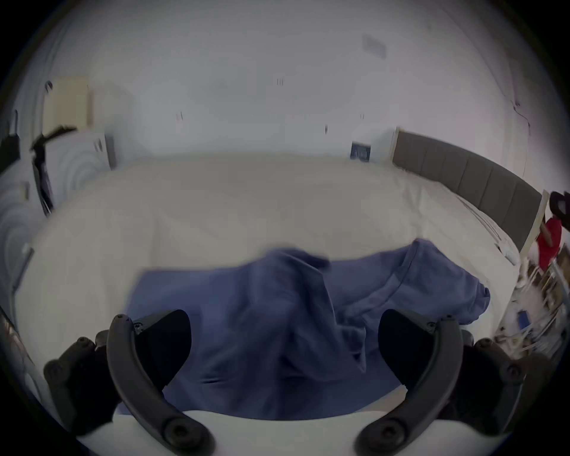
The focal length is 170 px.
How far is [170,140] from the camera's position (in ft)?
1.839

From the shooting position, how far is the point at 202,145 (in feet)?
1.986

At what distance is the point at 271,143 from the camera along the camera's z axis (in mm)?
645

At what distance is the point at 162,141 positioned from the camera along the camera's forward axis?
21.82 inches
